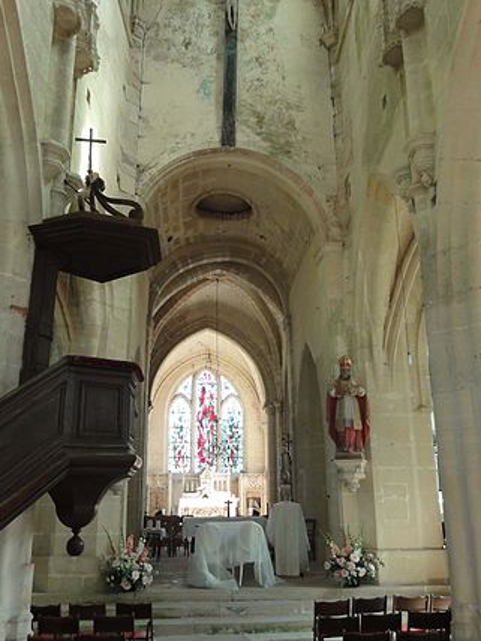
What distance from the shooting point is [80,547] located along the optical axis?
6773 millimetres

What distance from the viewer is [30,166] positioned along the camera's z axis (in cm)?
762

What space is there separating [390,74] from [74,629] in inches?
370

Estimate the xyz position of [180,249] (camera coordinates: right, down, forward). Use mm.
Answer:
(-1785, -2123, 20058)

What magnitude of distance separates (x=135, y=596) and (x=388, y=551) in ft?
14.7

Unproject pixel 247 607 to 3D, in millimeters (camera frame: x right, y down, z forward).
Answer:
(119, 4550, 10855)

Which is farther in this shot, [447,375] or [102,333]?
[102,333]

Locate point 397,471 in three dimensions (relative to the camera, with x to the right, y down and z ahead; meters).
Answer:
(2.96, 2.83, 12.79)

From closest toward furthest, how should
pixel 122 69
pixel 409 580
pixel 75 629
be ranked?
pixel 75 629 → pixel 409 580 → pixel 122 69

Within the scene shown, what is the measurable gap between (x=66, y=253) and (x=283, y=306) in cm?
1255

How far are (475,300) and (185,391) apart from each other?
30.8m

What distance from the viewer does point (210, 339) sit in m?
36.2

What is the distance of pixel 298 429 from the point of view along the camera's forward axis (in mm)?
17901

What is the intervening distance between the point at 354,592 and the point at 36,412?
25.0 feet

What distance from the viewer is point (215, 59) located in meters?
15.9

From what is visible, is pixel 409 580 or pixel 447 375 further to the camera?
pixel 409 580

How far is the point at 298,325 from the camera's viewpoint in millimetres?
18166

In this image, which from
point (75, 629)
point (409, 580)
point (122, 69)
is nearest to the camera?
point (75, 629)

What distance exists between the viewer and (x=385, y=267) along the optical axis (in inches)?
524

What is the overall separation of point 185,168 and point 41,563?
28.8 feet

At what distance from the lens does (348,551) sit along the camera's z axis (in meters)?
11.9

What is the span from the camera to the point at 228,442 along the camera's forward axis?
36.4 metres

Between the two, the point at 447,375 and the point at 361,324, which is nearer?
the point at 447,375
